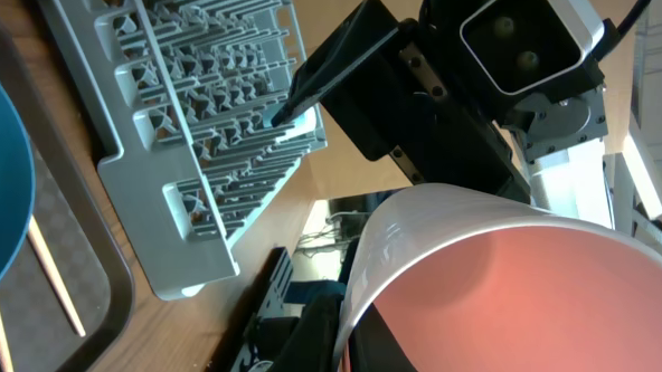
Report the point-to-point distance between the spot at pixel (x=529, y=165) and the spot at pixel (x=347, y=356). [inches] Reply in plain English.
It comes to 10.4 inches.
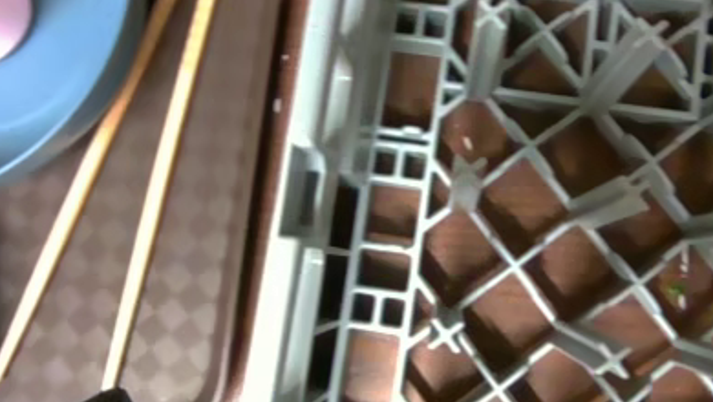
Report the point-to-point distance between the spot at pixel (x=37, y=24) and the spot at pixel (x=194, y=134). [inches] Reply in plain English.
It comes to 4.0 inches.
